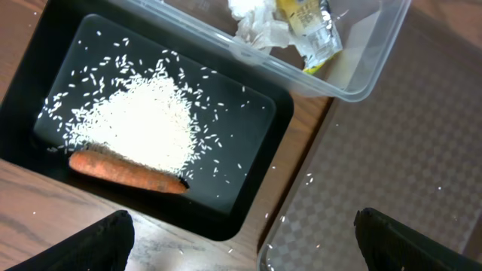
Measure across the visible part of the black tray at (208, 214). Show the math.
True span ≈ 27.8 cm
Opposite edges: (20, 64), (270, 160)
Span in pixels = sqrt((270 - 20)^2 + (160 - 64)^2) = 268 px
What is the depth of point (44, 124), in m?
0.276
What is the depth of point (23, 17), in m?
0.269
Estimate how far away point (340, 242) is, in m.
0.329
